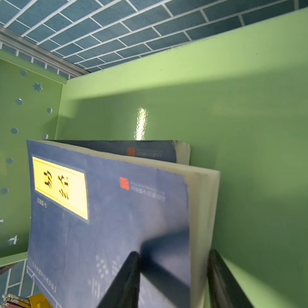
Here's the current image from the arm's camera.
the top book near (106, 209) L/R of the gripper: Left
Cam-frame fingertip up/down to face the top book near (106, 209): Up
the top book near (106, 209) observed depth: 10.7 cm
